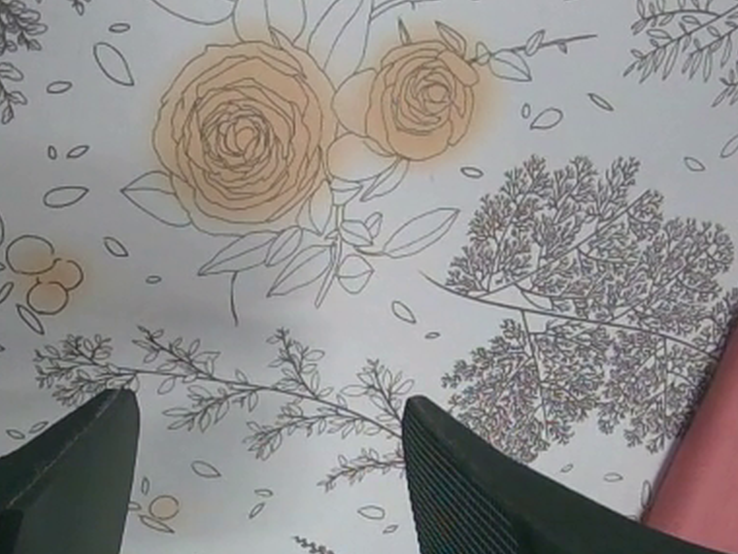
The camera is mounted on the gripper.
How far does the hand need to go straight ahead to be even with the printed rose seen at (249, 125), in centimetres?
About 5.2 cm along the axis.
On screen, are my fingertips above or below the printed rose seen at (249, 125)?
In the image, the fingertips are below the printed rose seen at (249, 125).
